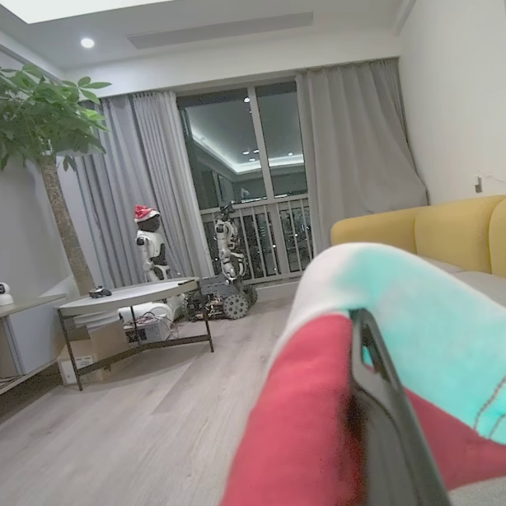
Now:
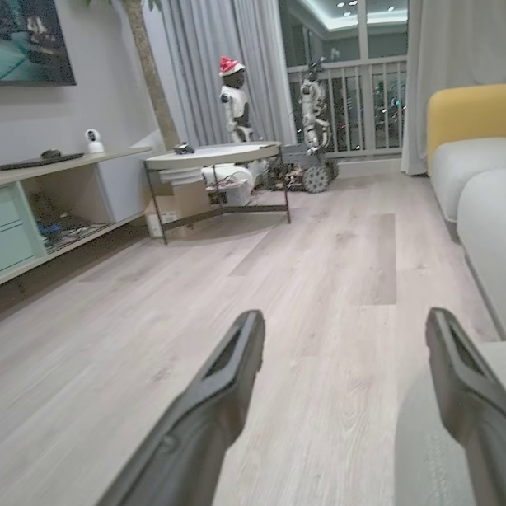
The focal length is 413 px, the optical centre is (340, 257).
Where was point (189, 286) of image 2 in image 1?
[109, 434]
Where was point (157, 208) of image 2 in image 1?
[72, 354]
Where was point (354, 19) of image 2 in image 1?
[258, 164]
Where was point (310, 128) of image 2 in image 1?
[226, 260]
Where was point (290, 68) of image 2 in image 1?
[203, 210]
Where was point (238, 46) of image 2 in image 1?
[152, 195]
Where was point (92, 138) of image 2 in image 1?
[1, 290]
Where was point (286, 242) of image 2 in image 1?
[210, 371]
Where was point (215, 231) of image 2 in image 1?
[134, 369]
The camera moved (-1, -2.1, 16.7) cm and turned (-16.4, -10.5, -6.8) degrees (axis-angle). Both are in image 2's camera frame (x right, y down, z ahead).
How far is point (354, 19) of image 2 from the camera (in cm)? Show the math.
Match in image 1: (258, 164)
Lens distortion: small
With the camera's turn undone = (258, 164) rotated by (16.4, 10.5, 6.8) degrees = (350, 25)
Disparity in y = 25 - 19 = 6 px, too small to triangulate
Depth ≈ 362.4 cm
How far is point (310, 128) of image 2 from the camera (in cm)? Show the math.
Match in image 1: (226, 260)
Lens distortion: small
With the camera's turn undone = (226, 260) rotated by (16.4, 10.5, 6.8) degrees = (309, 131)
Disparity in y = 131 - 128 = 3 px, too small to triangulate
Depth ≈ 326.1 cm
